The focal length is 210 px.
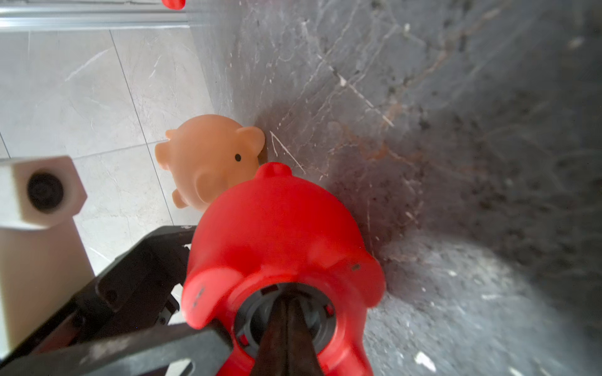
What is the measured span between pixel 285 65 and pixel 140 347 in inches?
6.41

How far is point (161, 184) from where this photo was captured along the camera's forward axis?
0.539 metres

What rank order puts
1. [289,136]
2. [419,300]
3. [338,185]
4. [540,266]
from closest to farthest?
1. [540,266]
2. [419,300]
3. [338,185]
4. [289,136]

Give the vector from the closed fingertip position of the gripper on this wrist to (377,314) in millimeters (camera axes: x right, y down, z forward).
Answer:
(56, 24, 39)

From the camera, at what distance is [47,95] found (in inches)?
17.88

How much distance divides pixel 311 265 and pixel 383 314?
0.281ft

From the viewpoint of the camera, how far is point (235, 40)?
232mm

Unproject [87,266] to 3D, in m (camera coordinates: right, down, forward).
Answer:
(-0.131, 0.047, 0.136)

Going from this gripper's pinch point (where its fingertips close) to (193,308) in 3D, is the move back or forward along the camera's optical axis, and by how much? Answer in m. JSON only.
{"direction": "back", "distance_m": 0.024}

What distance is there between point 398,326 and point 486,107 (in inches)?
4.46

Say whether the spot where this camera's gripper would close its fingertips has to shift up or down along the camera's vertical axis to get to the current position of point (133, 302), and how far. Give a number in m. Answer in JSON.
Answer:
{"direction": "down", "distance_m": 0.019}

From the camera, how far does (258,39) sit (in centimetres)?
17.8

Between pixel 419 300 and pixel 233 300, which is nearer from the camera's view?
pixel 233 300

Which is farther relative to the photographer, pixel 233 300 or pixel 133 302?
pixel 133 302

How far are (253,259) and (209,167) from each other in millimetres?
149

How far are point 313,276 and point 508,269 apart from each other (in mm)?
62

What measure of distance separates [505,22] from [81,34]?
72.4 cm

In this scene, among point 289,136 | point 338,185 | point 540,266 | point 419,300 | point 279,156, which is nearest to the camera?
point 540,266

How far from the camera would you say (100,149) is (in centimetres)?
49.3

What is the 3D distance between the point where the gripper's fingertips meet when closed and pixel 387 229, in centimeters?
5.9

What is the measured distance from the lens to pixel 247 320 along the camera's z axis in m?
0.083

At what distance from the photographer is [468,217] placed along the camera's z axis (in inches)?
2.83

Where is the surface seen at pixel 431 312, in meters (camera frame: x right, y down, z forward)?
(0.065, 0.053, 0.097)

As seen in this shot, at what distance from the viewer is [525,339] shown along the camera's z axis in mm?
67

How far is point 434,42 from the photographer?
6.7 cm

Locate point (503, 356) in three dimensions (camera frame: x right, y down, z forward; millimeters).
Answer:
(75, 55, 74)

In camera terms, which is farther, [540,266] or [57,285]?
[57,285]
